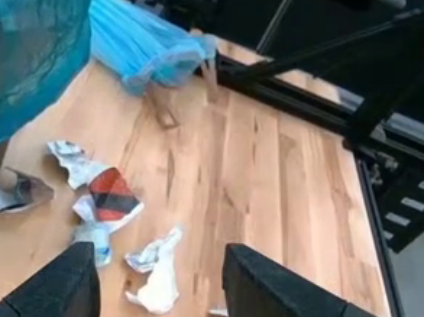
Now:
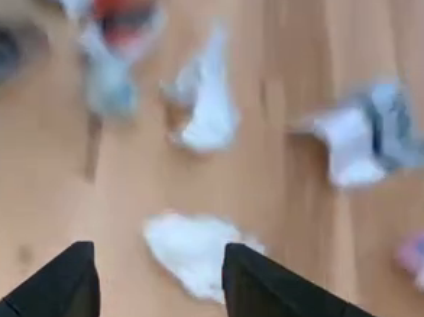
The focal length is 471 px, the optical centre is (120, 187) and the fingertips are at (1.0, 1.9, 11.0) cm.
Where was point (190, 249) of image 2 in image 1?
out of view
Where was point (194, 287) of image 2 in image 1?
out of view
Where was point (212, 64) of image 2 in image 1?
[166, 250]
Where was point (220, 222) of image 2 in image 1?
out of view
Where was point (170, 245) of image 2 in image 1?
out of view
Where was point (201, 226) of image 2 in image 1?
out of view
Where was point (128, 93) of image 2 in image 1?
[106, 252]
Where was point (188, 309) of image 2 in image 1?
out of view
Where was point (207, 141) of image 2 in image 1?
[154, 302]
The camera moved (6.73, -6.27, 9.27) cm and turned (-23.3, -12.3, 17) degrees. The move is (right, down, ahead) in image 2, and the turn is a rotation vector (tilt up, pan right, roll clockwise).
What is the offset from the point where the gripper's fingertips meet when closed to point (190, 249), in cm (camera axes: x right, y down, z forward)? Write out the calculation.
In image 1: out of view, so can't triangulate
Depth ≈ 30.0 cm
Right of the camera = (x - centre x) · depth / focal length = (190 - 120) · 30.0 / 471 = 4.5 cm
Down from the camera = (y - centre y) · depth / focal length = (249 - 187) · 30.0 / 471 = 3.9 cm
From the fingertips = (right, down, depth) - fingertips = (4.5, 3.9, 30.0) - (1.0, 1.9, 11.0) = (3.5, 2.0, 19.0) cm
Would the fingertips close on that exact spot? no
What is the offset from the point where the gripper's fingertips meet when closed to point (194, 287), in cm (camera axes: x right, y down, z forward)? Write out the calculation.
In image 1: out of view, so can't triangulate
Depth ≈ 29.4 cm
Right of the camera = (x - centre x) · depth / focal length = (194 - 120) · 29.4 / 471 = 4.6 cm
Down from the camera = (y - centre y) · depth / focal length = (287 - 187) · 29.4 / 471 = 6.2 cm
From the fingertips = (right, down, depth) - fingertips = (4.6, 6.2, 29.4) - (1.0, 1.9, 11.0) = (3.6, 4.3, 18.4) cm
Would the fingertips close on that exact spot? no
